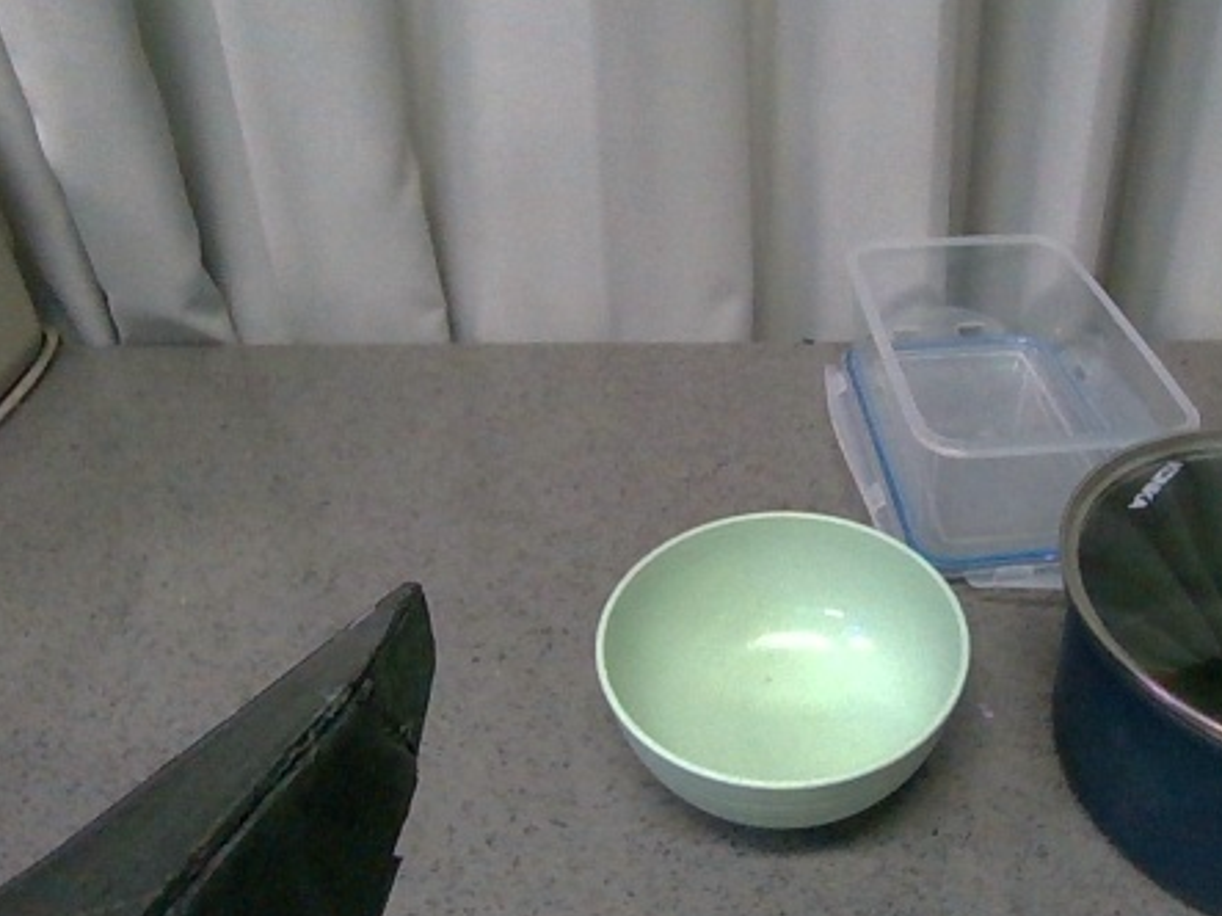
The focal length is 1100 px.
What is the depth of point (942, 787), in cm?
40.6
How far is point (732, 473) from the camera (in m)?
0.57
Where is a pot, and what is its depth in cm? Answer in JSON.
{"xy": [1204, 738], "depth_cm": 31.9}
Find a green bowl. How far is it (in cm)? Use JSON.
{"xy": [782, 652], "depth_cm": 44.8}
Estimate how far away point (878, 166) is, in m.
0.64
